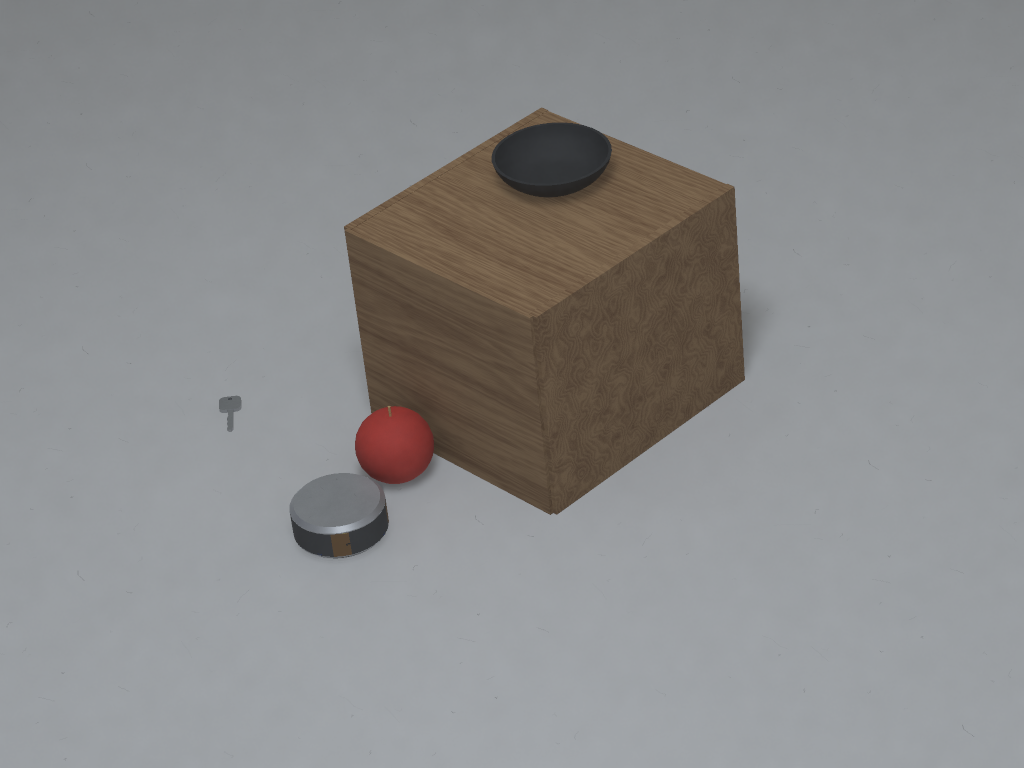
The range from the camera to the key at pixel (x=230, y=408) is 2.71 metres.
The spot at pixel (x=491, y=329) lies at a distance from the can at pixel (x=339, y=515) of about 0.21 metres.
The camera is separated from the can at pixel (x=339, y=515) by 2.51 metres.
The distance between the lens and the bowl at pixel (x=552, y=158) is 2.62 metres.
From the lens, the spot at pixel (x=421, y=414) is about 2.62 metres away.
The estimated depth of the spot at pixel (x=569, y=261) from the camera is 2.49 metres.
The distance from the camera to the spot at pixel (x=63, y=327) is 2.86 metres.
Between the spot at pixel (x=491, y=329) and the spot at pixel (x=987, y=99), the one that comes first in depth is the spot at pixel (x=491, y=329).
